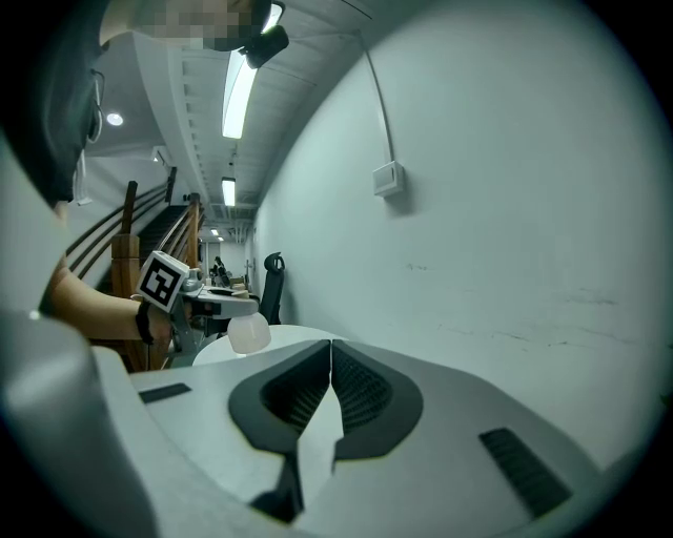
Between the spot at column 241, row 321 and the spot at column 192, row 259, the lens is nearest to the spot at column 241, row 321.
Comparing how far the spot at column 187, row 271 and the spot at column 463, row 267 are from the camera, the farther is the spot at column 463, row 267.
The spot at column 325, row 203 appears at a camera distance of 0.78 m.
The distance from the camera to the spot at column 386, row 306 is 0.49 m.
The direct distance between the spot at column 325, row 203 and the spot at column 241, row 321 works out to 0.69 m.
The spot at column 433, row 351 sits 0.36 m from the camera.
